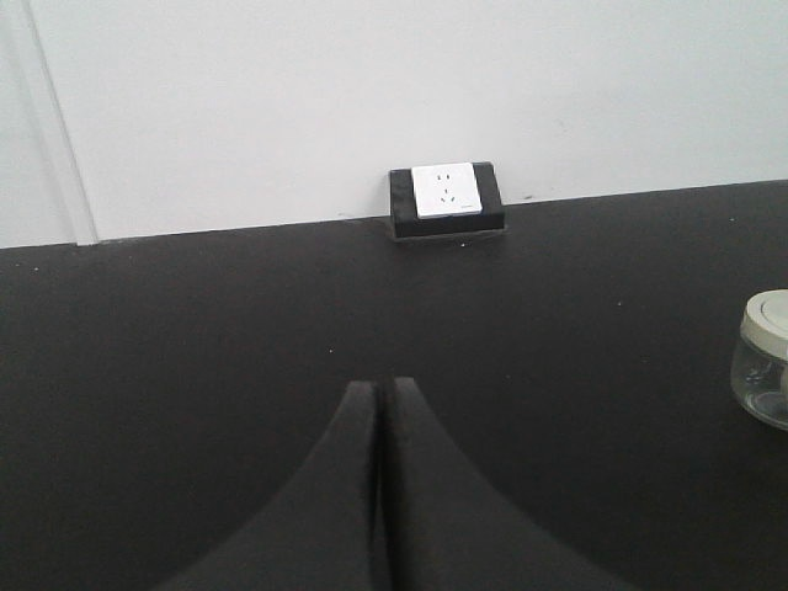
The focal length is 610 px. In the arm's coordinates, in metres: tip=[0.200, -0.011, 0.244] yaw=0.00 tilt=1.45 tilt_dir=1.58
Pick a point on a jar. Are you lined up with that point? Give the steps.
Jar: pixel (759, 374)
Spot straight below the gripper: below the image
Offset right in the image ≈ 0.259 m
Offset up in the image ≈ 0.243 m
Image right, in the arm's axes = (cos(yaw), sin(yaw)) = (cos(0.00), sin(0.00)) = (1.000, 0.000)
Image up, in the arm's axes = (-sin(yaw), cos(yaw)) = (0.000, 1.000)
Move = offset right × image right + offset up × image up = 0.259 × (1.000, 0.000) + 0.243 × (0.000, 1.000) = (0.259, 0.243) m
New position = tip + move = (0.200, -0.011) + (0.259, 0.243) = (0.459, 0.232) m
Length of the move = √(0.259² + 0.243²) = 0.355 m
Lined up (within 0.02 m)? 0.355 ≥ 0.02, so no
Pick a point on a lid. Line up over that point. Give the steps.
Lid: pixel (765, 325)
Spot straight below the gripper: below the image
Offset right in the image ≈ 0.257 m
Offset up in the image ≈ 0.249 m
Image right, in the arm's axes = (cos(yaw), sin(yaw)) = (cos(0.00), sin(0.00)) = (1.000, 0.000)
Image up, in the arm's axes = (-sin(yaw), cos(yaw)) = (0.000, 1.000)
Move = offset right × image right + offset up × image up = 0.257 × (1.000, 0.000) + 0.249 × (0.000, 1.000) = (0.257, 0.249) m
New position = tip + move = (0.200, -0.011) + (0.257, 0.249) = (0.457, 0.238) m
Length of the move = √(0.257² + 0.249²) = 0.358 m
Lined up to begin with (within 0.02 m)? 0.358 ≥ 0.02, so no
